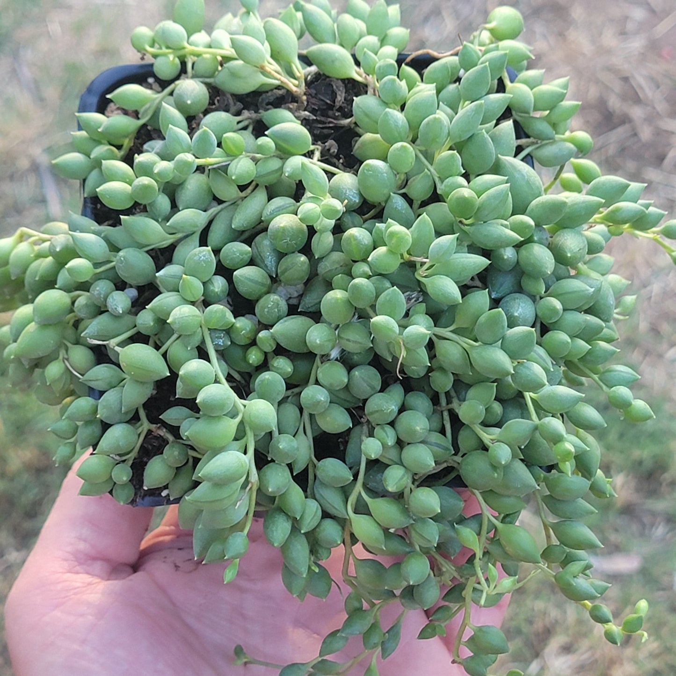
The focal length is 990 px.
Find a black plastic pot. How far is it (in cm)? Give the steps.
Location: (142, 74)
Endpoints: (121, 68), (463, 487)
Apparent span = √((463 - 121)² + (487 - 68)²) = 541 px
Physical span ≈ 12.0 cm
Distance = focal length · physical span / apparent span = 990 · 12.0 / 541 = 22.0 cm
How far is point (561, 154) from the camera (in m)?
0.209
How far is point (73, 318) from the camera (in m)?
0.204
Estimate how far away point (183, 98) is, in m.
0.204
